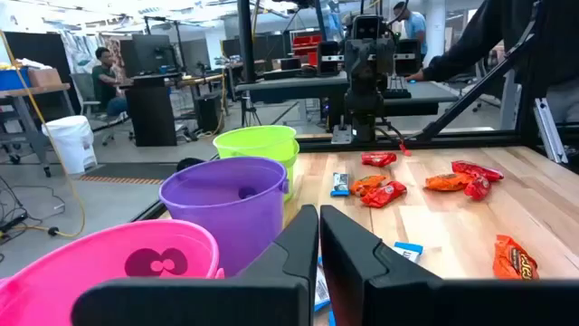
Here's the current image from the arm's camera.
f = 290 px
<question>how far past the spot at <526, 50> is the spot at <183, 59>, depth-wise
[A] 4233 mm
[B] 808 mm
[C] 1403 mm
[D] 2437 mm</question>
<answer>A</answer>
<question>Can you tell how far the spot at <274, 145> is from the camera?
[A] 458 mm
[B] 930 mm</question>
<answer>A</answer>
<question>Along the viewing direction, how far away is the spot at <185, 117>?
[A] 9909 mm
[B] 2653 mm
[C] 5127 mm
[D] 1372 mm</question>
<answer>C</answer>
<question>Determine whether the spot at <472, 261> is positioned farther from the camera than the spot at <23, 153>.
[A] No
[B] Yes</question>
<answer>A</answer>
